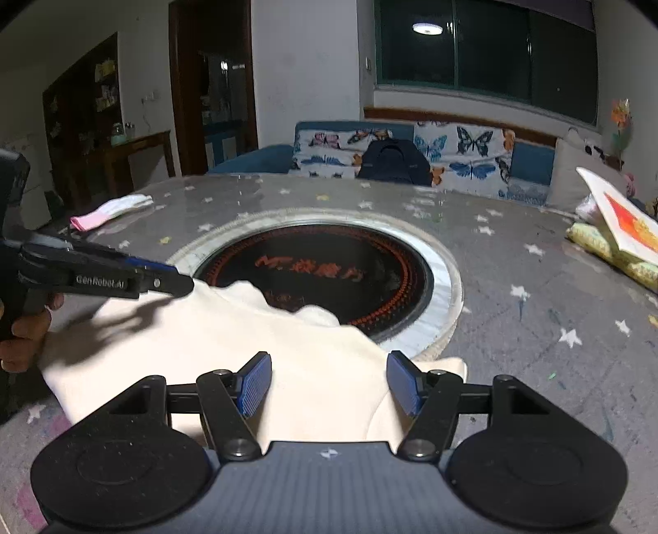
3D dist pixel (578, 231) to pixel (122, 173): 3.3 meters.
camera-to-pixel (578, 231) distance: 0.3 meters.
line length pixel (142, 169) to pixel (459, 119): 2.9 meters.
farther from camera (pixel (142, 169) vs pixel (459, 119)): Pixel (142, 169).
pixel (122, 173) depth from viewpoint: 2.4 meters.
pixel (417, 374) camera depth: 0.1 meters.
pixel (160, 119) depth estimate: 2.2 meters.
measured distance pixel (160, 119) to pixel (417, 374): 3.1 meters.
